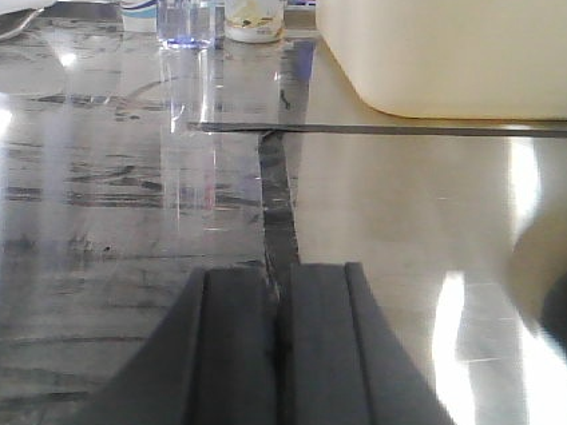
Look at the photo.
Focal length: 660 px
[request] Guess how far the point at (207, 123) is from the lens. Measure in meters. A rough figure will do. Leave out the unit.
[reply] 0.45
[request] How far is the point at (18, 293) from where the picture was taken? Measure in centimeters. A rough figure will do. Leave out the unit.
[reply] 27
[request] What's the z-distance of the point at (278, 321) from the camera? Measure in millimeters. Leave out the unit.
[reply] 96
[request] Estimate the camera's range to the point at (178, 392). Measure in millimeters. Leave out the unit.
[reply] 79
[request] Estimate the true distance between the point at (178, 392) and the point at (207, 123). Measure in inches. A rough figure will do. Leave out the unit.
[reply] 15
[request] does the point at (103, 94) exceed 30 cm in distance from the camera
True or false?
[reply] True.
